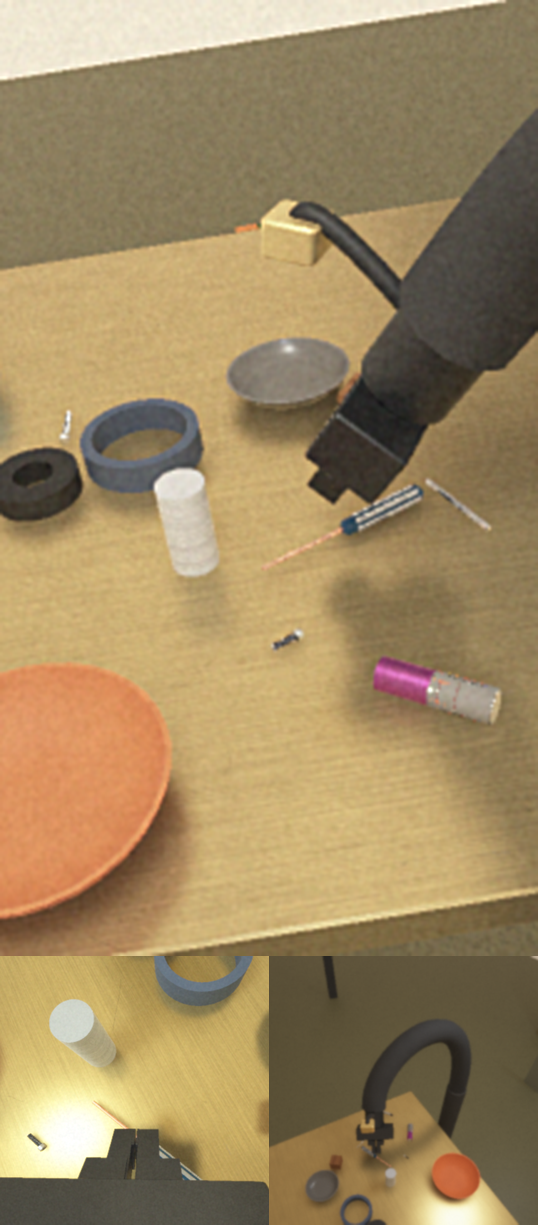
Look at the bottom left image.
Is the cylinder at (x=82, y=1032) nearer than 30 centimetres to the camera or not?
Yes.
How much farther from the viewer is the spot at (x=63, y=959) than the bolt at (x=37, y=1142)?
3.5 centimetres.
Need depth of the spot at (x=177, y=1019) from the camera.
21.2 centimetres.
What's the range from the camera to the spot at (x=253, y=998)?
20.3 centimetres.
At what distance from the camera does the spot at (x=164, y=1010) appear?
21.6 centimetres.
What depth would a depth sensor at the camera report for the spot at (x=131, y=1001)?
22.3 centimetres.
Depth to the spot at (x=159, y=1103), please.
20.2 centimetres.
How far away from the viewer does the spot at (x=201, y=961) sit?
21.8 centimetres.
